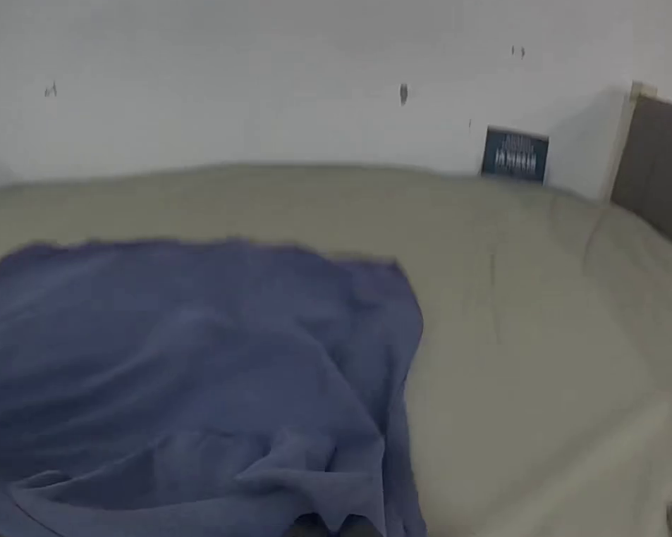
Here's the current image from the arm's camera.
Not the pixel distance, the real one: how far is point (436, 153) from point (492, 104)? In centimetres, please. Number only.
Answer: 19.2
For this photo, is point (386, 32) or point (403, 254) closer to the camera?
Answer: point (403, 254)
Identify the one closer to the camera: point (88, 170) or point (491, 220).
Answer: point (491, 220)
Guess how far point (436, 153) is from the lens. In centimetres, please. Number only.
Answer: 98.7
